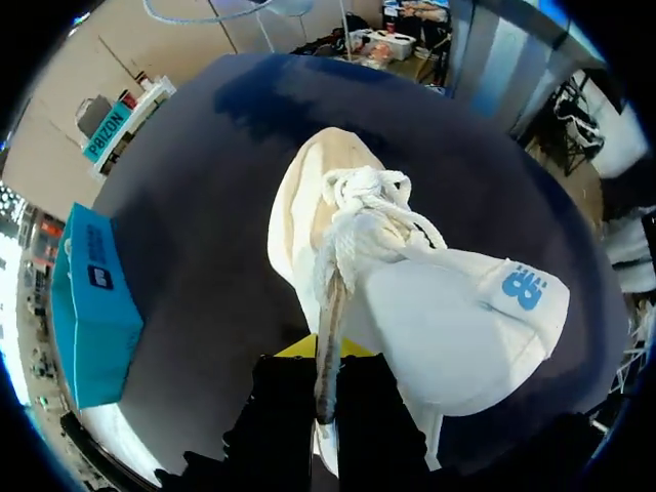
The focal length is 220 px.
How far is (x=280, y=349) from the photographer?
22.0 cm

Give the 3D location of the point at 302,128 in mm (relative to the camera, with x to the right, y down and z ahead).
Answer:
(-36, -188, 294)

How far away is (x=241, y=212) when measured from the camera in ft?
0.891

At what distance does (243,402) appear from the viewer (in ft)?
0.680

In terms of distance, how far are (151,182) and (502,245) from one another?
2.083ft

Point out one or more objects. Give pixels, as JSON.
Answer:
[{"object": "white cord laces", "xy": [364, 196]}]

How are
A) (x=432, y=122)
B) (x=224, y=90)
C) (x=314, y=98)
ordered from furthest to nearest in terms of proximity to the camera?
1. (x=224, y=90)
2. (x=314, y=98)
3. (x=432, y=122)

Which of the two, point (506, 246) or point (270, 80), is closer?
point (506, 246)

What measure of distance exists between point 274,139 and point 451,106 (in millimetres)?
311

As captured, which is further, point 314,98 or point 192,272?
point 314,98

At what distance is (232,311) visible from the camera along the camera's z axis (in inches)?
9.43

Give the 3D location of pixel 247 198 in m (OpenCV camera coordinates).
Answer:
(-0.107, -0.072, 0.276)

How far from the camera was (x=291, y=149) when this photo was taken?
0.285m

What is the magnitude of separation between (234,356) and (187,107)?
0.625 meters

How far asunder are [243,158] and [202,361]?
0.303 meters

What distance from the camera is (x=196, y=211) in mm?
289

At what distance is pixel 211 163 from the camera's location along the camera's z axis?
12.26 inches

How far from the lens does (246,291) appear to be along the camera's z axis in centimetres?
24.3
